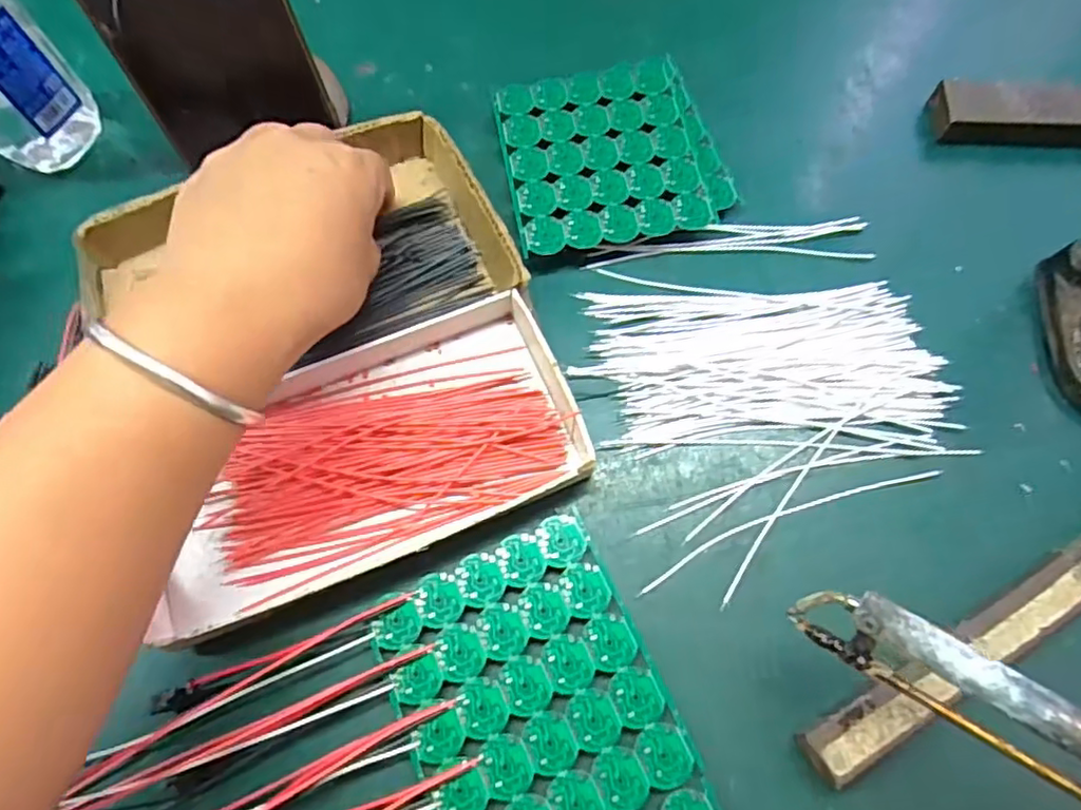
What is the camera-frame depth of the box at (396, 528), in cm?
28.3
